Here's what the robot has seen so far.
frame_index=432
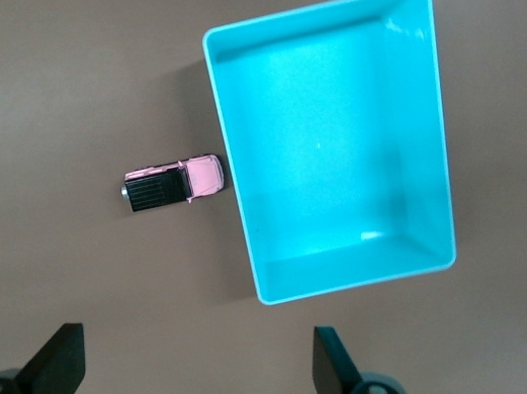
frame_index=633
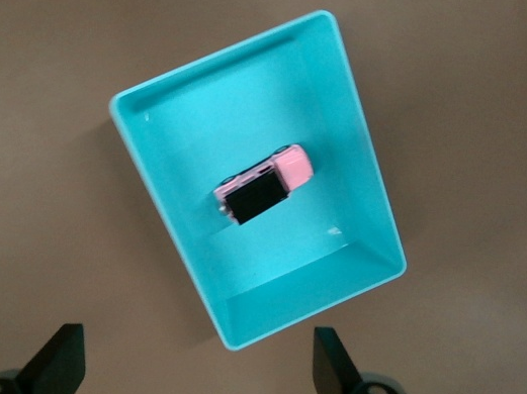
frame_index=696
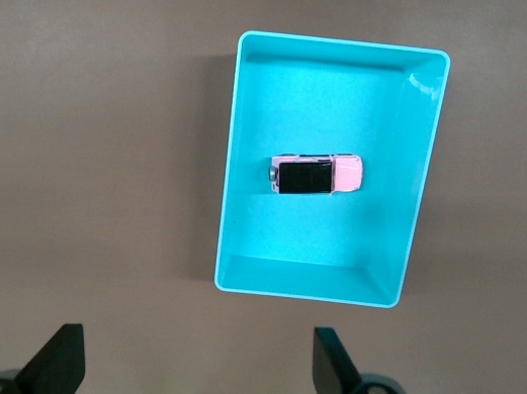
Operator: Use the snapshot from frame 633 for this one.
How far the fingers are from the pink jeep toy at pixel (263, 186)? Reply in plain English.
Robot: Straight-line range from the fingertips to the pink jeep toy at pixel (263, 186): 330 mm.
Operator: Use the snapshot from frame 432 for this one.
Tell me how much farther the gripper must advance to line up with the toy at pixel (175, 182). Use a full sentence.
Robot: For the fingertips to be even with the toy at pixel (175, 182), the arm must advance 346 mm.
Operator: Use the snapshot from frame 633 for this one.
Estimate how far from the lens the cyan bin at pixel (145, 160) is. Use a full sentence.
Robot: The camera is separated from the cyan bin at pixel (145, 160) by 418 mm.
